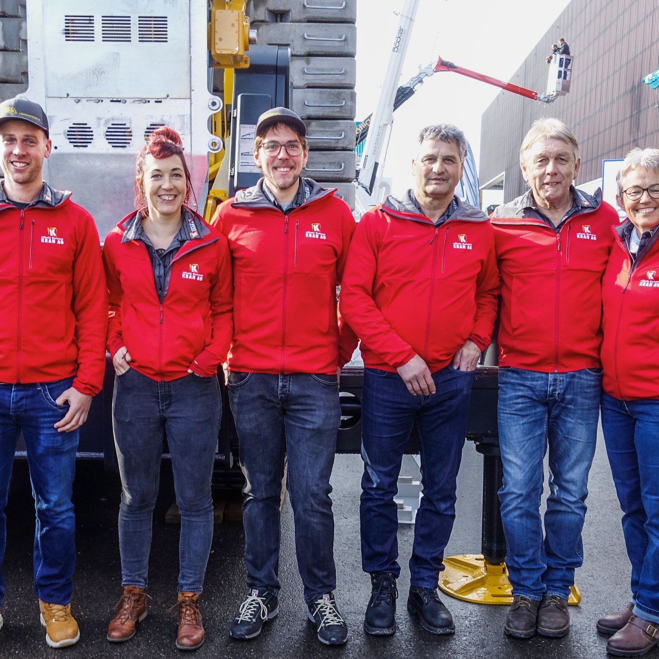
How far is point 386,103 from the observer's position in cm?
1344

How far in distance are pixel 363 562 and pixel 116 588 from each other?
1.16 meters

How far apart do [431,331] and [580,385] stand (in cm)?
64

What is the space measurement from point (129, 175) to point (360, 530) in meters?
2.35

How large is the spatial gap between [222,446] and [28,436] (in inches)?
35.7

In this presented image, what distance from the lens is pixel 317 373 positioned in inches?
124

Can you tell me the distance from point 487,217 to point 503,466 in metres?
1.07

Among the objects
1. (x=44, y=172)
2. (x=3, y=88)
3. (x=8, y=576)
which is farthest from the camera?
(x=3, y=88)

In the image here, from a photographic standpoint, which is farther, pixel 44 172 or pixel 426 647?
pixel 44 172

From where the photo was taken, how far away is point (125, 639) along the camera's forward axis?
317cm

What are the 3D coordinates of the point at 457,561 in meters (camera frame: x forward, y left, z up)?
(4.09, -0.64, -1.16)

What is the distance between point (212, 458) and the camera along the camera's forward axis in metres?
3.22

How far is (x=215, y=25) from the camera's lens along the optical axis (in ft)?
16.2

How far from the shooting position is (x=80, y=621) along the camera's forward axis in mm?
3340

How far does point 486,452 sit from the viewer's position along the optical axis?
3673 millimetres

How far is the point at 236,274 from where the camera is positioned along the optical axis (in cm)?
320

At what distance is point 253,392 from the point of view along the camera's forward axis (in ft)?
10.4

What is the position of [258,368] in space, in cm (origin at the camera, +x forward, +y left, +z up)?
(315, 27, -15)

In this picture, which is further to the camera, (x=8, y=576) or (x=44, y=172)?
(x=44, y=172)

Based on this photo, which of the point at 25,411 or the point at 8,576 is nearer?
the point at 25,411

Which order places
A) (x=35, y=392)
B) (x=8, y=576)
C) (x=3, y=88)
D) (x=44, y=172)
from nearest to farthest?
(x=35, y=392)
(x=8, y=576)
(x=44, y=172)
(x=3, y=88)

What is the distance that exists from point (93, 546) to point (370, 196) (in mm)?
10243

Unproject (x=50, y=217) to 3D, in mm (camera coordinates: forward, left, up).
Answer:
(3013, 1035, 416)
